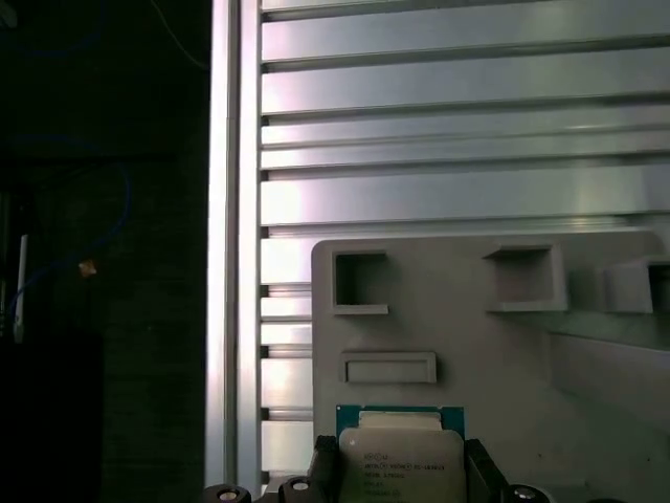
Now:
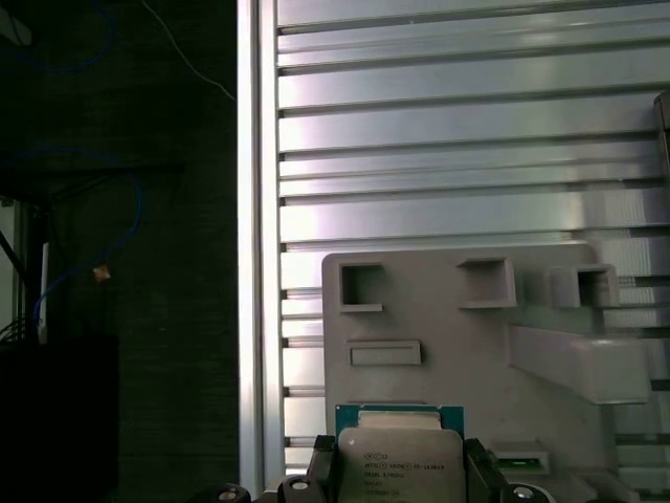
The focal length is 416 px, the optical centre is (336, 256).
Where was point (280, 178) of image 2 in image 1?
[261, 147]
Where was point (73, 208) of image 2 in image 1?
[58, 199]
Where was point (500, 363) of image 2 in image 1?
[538, 382]
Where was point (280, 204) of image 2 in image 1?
[261, 179]
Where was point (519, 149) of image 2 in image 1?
[561, 112]
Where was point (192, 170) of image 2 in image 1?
[184, 160]
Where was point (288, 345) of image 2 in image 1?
[268, 354]
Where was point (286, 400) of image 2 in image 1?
[264, 424]
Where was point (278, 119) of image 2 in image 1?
[261, 75]
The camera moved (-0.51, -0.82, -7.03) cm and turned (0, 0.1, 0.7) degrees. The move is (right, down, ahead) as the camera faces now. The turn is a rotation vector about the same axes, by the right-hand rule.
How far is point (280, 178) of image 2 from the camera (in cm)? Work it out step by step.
Match in image 1: (261, 147)
Lens distortion: small
With the camera's turn undone = (261, 147) rotated by (0, -0.1, -0.7) degrees = (259, 148)
Disparity in y = 148 - 178 = -30 px
Pixels from centre = 148 - 256 = -108 px
Depth = (focal length × move down - pixels from centre × move ahead) / disparity = (416 × (-0.82) - (-108) × (-7.03)) / (-30) = (-341.12 - 759.24) / (-30) = -1100.36 / (-30) = 36.7 cm
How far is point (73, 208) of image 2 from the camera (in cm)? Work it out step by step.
Match in image 1: (58, 199)
Lens distortion: small
With the camera's turn undone = (58, 199) rotated by (0, -0.1, -0.7) degrees = (56, 202)
Disparity in x = 56 - 73 = -17 px
Pixels from centre = 56 - 336 = -280 px
Depth = (focal length × move right - pixels from centre × move ahead) / disparity = (416 × (-0.51) - (-280) × (-7.03)) / (-17) = (-212.16 - 1968.4) / (-17) = -2180.56 / (-17) = 128.3 cm
